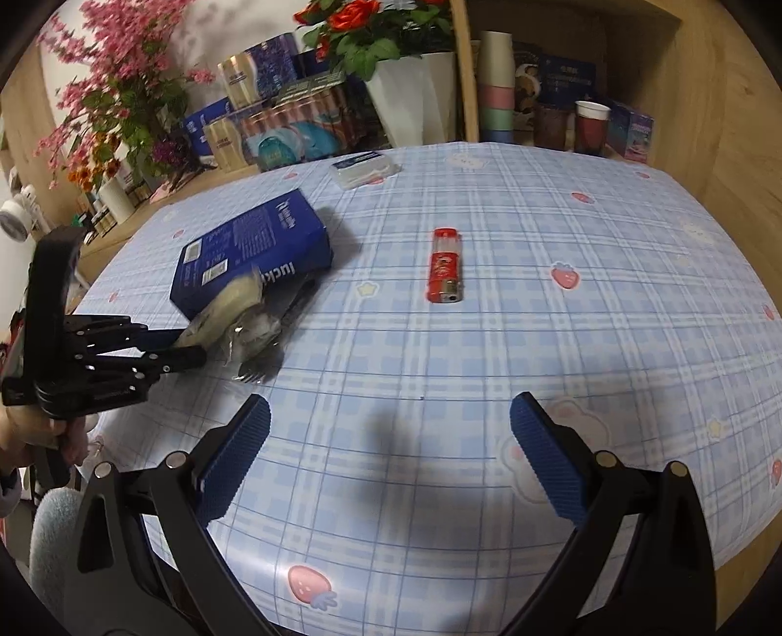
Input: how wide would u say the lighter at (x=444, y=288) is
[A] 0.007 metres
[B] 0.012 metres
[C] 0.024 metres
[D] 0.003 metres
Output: C
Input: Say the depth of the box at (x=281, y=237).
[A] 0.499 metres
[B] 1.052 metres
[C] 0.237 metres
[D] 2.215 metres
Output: C
